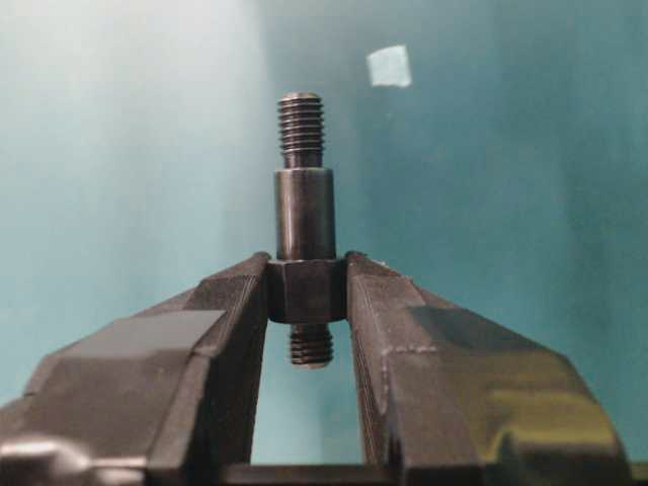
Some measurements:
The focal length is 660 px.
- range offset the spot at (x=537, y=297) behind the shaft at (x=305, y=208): 3.4 centimeters.
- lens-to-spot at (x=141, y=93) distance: 21.1 centimeters.
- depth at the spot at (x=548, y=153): 19.5 centimeters.
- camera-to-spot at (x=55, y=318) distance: 20.6 centimeters.
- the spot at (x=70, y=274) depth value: 20.7 centimeters.
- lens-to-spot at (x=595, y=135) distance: 19.4 centimeters.
